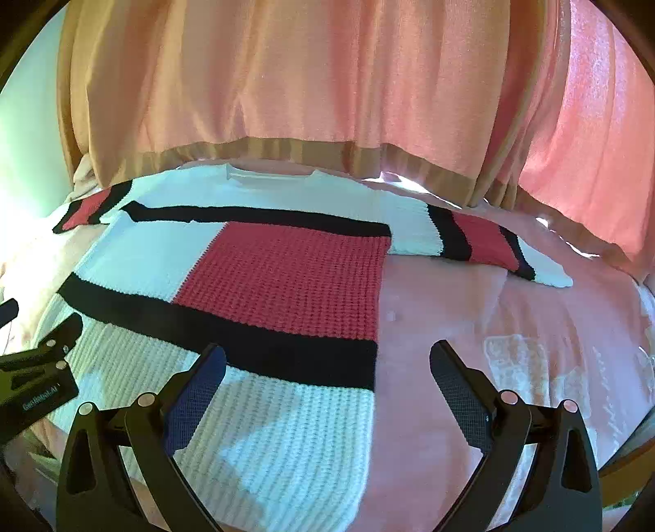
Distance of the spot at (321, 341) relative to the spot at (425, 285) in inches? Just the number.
6.1

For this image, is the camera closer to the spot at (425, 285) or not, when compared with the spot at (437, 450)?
no

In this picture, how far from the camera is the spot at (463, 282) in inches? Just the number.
11.9

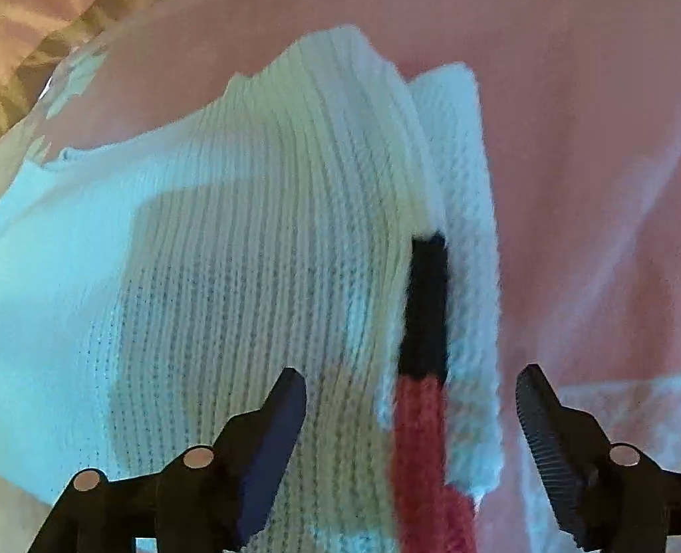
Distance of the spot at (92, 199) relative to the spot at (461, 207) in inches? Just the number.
8.7

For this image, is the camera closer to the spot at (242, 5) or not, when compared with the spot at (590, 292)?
no

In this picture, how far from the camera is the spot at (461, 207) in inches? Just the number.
5.4

